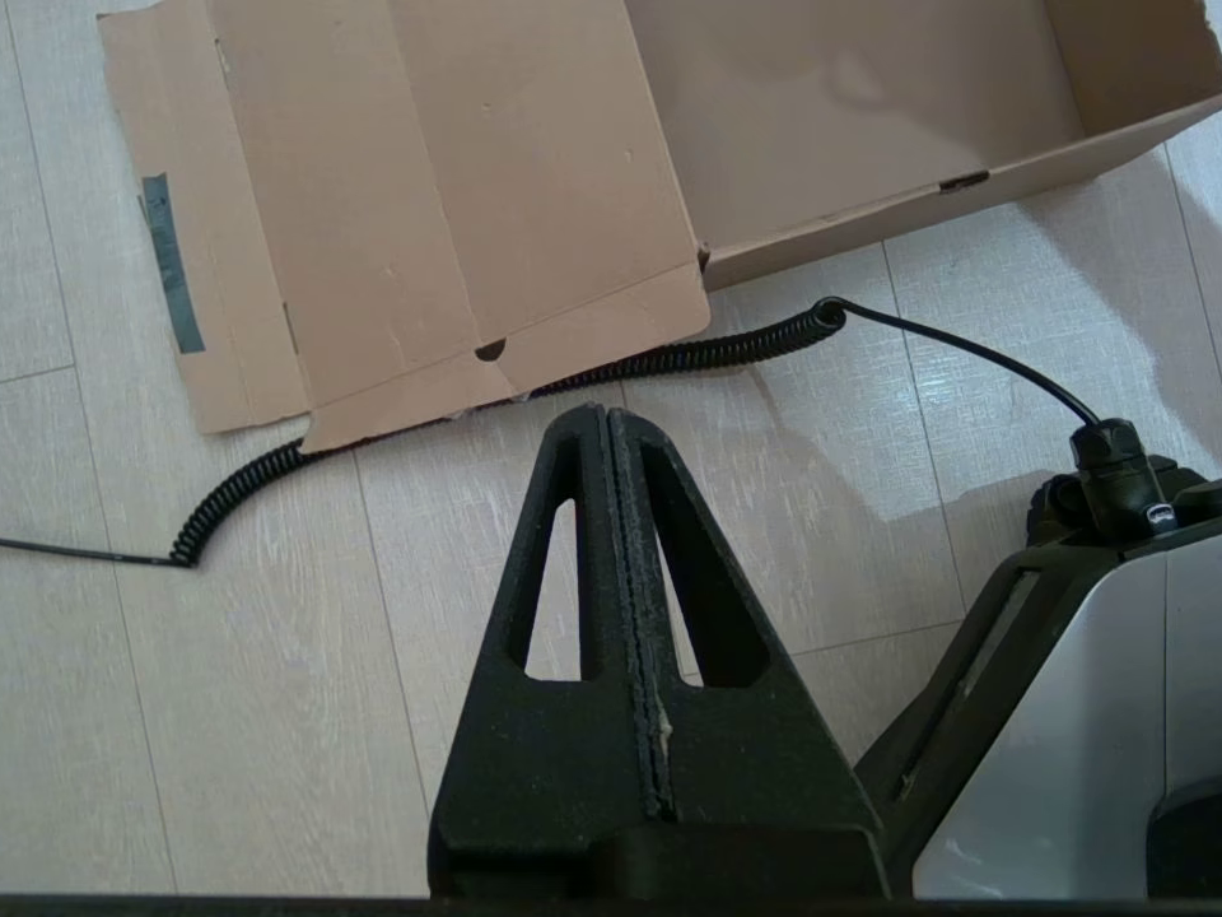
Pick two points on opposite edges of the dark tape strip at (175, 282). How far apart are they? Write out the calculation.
Real size ≈ 14.8 cm
Endpoints: (151, 176), (191, 352)
Size in pixels = √((191 - 151)² + (352 - 176)²) = 180 px
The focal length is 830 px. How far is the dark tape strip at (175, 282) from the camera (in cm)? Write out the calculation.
Distance = focal length · real size / size in pixels = 830 · 14.8 / 180 = 68.2 cm
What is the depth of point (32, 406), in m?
0.682
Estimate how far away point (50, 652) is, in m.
0.680
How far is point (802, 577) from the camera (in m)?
0.618
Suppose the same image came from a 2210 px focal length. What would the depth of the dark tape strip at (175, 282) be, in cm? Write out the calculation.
Distance = focal length · real size / size in pixels = 2210 · 14.8 / 180 = 181.7 cm
